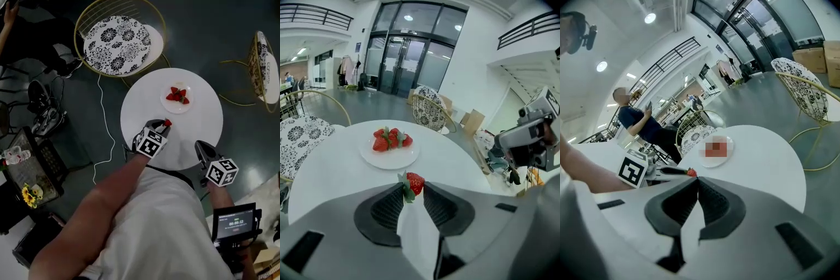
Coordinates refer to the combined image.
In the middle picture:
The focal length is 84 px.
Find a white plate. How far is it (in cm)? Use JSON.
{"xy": [389, 158], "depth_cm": 17.7}
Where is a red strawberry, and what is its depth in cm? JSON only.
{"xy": [413, 182], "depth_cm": 10.3}
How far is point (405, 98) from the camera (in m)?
3.41
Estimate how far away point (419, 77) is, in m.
2.80
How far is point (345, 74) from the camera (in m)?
2.49
